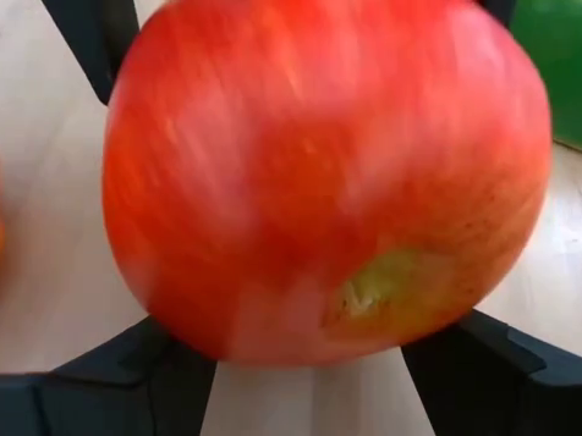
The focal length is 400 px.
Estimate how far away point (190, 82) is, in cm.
5.3
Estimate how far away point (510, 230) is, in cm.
6.1
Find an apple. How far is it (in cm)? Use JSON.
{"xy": [325, 171], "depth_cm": 5.3}
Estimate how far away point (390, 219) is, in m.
0.06
